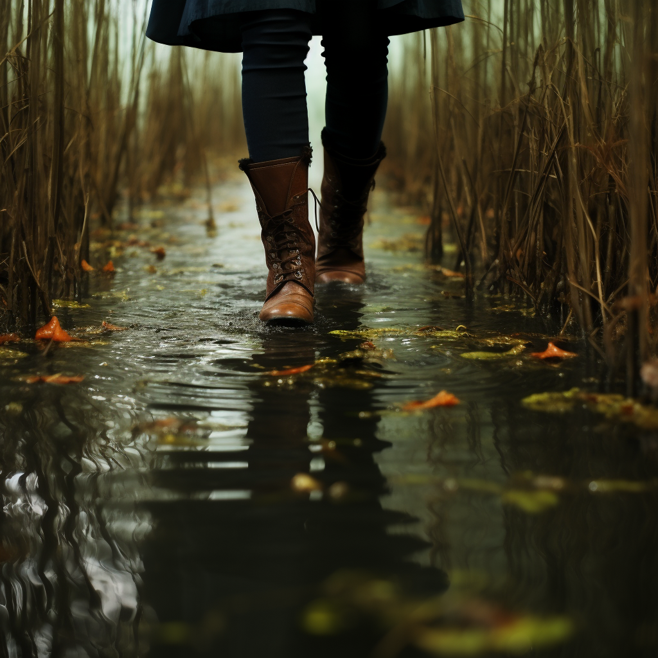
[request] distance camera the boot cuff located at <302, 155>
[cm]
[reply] 181.5 centimetres
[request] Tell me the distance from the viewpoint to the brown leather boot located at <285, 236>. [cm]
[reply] 183.8 centimetres
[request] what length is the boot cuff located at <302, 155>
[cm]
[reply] 12.0 centimetres
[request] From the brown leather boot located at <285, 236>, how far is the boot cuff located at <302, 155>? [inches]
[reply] 5.1 inches
